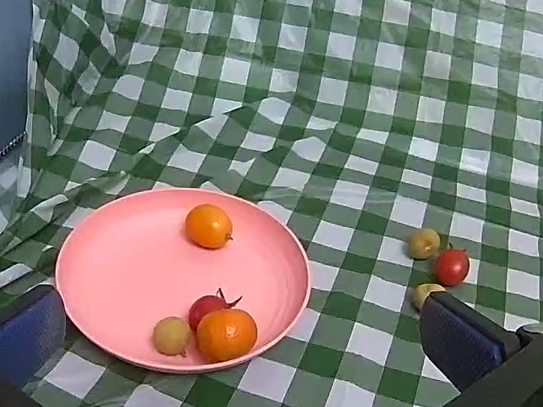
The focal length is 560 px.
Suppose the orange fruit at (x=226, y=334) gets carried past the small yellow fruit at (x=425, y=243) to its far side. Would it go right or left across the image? right
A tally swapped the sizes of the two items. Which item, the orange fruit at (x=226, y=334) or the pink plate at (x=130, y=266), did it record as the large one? the orange fruit
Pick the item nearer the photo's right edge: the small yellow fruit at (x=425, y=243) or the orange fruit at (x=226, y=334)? the small yellow fruit
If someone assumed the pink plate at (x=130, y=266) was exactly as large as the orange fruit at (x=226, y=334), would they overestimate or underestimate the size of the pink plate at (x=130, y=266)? underestimate
